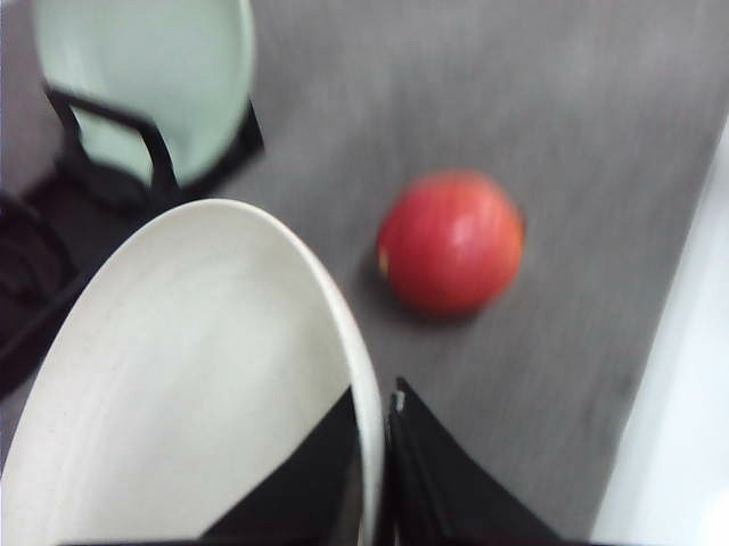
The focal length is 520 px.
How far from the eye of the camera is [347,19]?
0.564 m

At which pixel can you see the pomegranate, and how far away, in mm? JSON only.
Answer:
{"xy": [452, 241], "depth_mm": 266}

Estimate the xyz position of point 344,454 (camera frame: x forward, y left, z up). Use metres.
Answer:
(0.089, 0.006, -0.031)

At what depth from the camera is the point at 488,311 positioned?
1.056 feet

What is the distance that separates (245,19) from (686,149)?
1.100 feet

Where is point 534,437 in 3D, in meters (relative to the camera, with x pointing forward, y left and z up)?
(0.273, -0.082, -0.087)

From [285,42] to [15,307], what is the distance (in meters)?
0.365

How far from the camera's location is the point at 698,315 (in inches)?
12.22

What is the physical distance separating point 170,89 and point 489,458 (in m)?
0.338

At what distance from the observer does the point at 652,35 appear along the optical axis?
505 millimetres

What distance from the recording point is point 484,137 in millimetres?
426

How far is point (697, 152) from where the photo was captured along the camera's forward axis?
0.399 m

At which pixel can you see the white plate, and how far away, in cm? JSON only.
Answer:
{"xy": [194, 386], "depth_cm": 19.2}

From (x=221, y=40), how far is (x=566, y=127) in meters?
0.274

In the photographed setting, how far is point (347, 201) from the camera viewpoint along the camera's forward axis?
15.31 inches

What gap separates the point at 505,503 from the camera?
0.250 feet

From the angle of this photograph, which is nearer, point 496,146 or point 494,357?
point 494,357

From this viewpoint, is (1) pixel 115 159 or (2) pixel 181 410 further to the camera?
(1) pixel 115 159

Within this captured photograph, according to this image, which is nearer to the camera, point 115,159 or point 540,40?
point 115,159
